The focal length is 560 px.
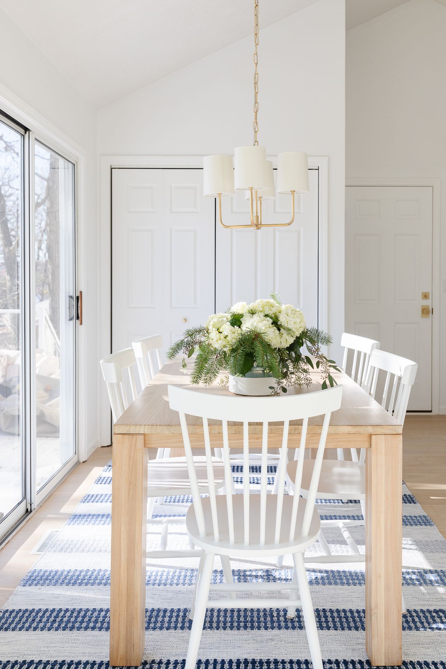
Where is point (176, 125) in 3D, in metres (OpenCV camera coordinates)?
(-0.34, -1.52, 4.07)

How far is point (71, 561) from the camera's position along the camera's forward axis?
7.83 feet

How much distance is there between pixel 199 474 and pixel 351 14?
4420 mm

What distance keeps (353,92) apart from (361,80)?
13 centimetres

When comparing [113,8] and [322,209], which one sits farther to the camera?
[322,209]

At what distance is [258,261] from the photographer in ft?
13.6

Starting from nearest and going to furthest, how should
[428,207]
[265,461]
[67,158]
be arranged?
[265,461]
[67,158]
[428,207]

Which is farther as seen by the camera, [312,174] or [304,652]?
[312,174]

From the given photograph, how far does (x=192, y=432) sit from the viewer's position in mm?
1652

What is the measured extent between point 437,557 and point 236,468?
1.52 meters

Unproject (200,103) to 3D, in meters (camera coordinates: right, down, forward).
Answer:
(-0.17, -1.68, 4.07)

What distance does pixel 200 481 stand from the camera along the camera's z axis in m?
2.20

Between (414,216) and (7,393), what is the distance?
4.02m

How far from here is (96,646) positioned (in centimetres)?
182

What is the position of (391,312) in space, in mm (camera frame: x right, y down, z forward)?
(1580, -211, 5254)

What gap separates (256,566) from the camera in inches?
92.5

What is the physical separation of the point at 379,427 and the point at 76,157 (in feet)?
9.55

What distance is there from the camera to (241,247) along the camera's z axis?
414 centimetres

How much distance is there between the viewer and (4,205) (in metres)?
2.60

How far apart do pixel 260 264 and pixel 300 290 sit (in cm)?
35

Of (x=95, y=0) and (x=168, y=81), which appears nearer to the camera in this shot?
(x=95, y=0)

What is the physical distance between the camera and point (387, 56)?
5078mm

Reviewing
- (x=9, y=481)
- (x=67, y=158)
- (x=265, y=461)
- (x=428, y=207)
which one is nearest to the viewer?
(x=265, y=461)
